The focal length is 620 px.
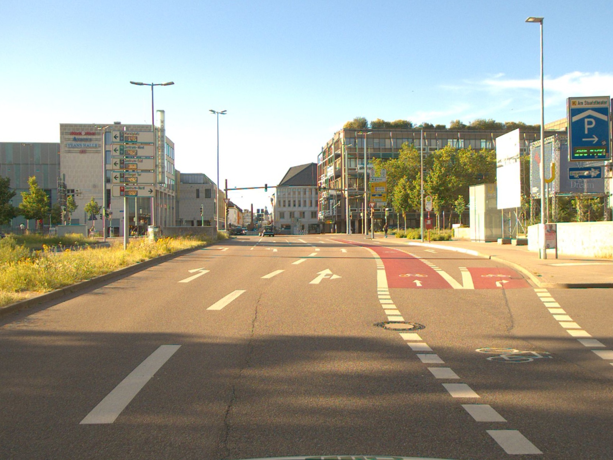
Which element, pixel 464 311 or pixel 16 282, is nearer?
pixel 464 311

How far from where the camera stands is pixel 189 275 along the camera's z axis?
17.3m

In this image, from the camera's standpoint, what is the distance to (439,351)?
24.8 ft

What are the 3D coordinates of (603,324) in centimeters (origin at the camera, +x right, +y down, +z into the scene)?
(450, 137, 928)

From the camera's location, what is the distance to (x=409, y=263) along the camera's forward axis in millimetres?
22225

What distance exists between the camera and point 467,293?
13.3m

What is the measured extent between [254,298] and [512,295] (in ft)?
17.5

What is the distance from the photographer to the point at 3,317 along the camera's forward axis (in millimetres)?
9745

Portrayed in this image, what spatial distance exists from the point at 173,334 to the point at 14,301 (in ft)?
12.5

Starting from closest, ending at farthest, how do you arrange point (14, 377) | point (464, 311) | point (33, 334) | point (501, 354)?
point (14, 377) < point (501, 354) < point (33, 334) < point (464, 311)

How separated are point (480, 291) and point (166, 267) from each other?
1055cm

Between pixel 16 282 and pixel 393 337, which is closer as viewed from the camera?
pixel 393 337

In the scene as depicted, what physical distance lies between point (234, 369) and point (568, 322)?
563cm

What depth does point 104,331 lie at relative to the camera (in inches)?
340

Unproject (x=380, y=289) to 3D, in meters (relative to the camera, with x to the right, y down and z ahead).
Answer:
(1.65, 1.27, 13.78)

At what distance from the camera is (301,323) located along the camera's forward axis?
31.0 feet

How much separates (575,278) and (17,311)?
12017 millimetres

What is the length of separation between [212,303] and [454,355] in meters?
5.56

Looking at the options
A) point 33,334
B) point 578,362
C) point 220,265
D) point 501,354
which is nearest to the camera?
point 578,362

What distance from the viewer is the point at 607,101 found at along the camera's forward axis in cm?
1498

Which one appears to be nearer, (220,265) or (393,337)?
(393,337)

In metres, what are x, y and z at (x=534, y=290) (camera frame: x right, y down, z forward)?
(4.92, 1.24, 13.21)

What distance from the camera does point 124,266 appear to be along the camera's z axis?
1874cm
